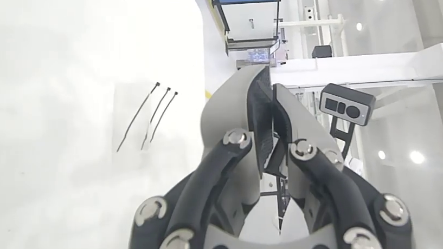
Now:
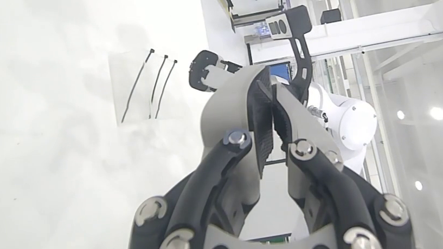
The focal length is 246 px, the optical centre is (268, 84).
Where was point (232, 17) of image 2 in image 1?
[227, 41]
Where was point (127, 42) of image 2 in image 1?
[134, 72]
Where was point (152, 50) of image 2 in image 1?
[158, 83]
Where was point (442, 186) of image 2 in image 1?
[417, 233]
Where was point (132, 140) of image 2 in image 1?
[125, 169]
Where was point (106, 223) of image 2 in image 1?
out of view
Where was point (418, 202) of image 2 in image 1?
hidden
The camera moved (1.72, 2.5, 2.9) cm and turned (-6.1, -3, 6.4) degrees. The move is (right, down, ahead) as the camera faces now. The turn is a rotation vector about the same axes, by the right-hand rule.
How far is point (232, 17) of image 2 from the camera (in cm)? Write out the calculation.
In image 1: (227, 41)
Lens distortion: small
Without the rotation = (227, 41) rotated by (6.1, 3, -6.4) degrees = (233, 18)
Shift in x = 233 - 232 = 1 px, too small to triangulate
Depth ~ 422.4 cm
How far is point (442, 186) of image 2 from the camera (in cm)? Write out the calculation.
In image 1: (417, 233)
Lens distortion: small
Without the rotation = (417, 233) rotated by (6.1, 3, -6.4) degrees = (441, 186)
Shift in x = 441 - 442 = -1 px, too small to triangulate
Depth ~ 368.2 cm
